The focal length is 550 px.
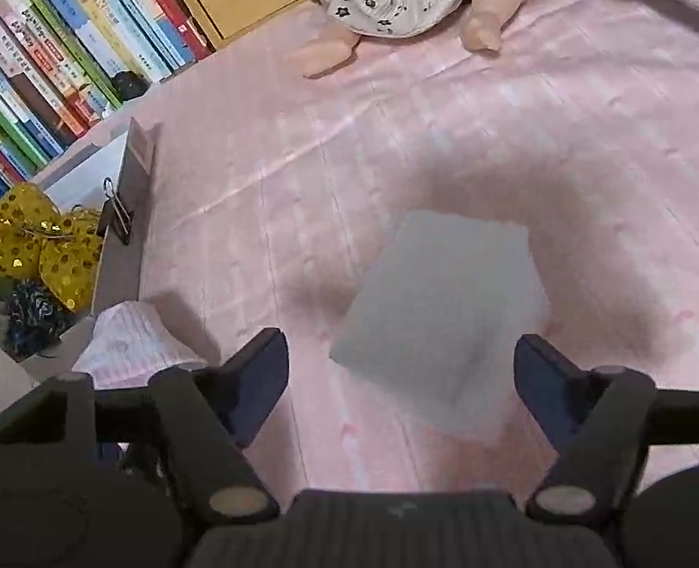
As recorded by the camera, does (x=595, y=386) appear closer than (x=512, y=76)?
Yes

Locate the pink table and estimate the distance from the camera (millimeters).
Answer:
(675,178), 203 millimeters

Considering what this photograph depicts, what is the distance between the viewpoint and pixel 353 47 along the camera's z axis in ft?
1.18

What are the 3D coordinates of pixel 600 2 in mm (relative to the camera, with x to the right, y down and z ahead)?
(155, -172, 291)

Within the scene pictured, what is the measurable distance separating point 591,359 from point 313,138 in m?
0.22

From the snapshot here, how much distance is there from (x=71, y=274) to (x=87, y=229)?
0.108 feet

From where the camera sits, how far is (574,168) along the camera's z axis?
0.760 ft

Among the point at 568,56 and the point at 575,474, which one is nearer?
the point at 575,474

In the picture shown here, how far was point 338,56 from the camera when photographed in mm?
362

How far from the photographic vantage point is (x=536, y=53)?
0.29 metres

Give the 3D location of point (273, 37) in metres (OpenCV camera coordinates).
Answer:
(-0.072, -0.220, 0.470)

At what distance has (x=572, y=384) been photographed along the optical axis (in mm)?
95

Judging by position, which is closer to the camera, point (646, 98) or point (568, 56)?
point (646, 98)

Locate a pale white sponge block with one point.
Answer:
[438, 321]

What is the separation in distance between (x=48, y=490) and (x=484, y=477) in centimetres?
14.9

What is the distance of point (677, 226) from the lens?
19.1 centimetres

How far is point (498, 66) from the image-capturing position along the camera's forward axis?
0.972 feet

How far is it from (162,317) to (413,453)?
0.17 metres

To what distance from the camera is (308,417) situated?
0.22m
